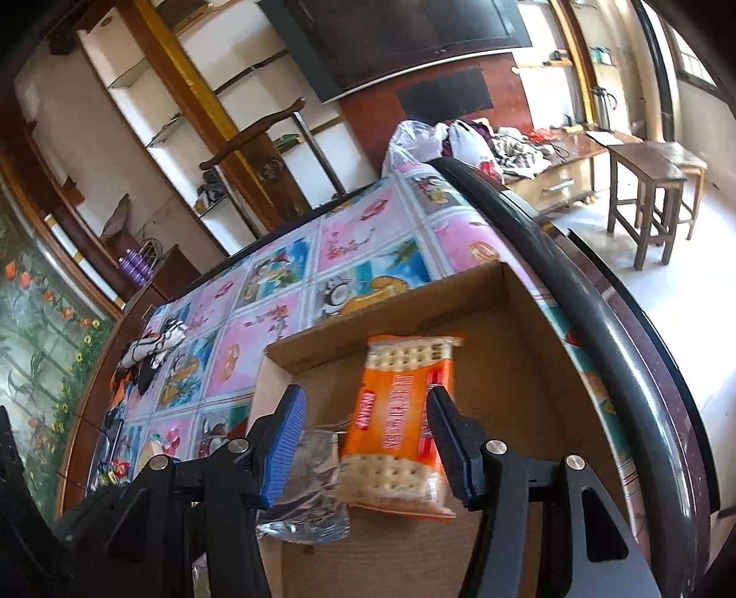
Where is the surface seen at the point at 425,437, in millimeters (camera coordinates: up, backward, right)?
(-62, -134, 32)

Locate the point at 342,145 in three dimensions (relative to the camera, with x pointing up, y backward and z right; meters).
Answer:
(0.892, -1.263, -0.107)

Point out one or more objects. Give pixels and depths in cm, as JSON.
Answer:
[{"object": "orange cracker pack", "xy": [400, 423], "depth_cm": 14.6}, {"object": "shallow cardboard box", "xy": [529, 322], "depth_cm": 15.5}, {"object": "silver foil packet", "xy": [308, 488], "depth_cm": 14.5}]

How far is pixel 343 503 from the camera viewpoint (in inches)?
5.18

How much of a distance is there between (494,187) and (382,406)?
30.8 centimetres

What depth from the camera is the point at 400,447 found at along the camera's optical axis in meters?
0.136

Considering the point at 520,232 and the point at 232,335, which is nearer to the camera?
the point at 520,232

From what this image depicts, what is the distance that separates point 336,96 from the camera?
982 millimetres

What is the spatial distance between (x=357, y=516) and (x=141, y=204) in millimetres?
1937

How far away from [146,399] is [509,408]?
1.687 feet

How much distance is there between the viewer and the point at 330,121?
3.811ft

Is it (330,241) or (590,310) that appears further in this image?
(330,241)

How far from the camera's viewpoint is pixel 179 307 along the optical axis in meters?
0.542

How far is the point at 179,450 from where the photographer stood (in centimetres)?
25.0

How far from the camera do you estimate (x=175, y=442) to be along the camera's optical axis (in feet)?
0.865

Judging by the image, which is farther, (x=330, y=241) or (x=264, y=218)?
(x=264, y=218)

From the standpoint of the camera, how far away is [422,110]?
3.717 ft

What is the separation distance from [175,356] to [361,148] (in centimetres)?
132.1
